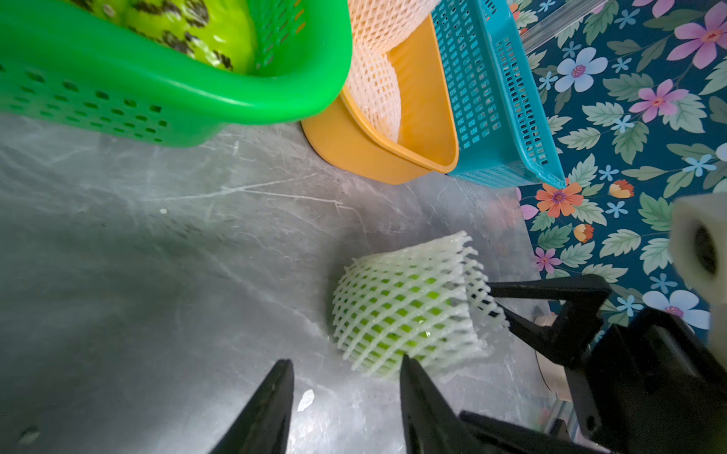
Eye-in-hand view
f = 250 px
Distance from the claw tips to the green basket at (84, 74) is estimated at 11 centimeters.
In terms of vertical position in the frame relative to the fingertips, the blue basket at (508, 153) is further up.
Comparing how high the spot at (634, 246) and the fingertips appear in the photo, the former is higher.
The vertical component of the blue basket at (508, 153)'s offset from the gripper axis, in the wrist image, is 3 centimeters up.
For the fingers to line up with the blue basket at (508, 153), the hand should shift 18 centimeters right.
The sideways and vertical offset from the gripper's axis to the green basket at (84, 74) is 6 centimeters left and 9 centimeters up.
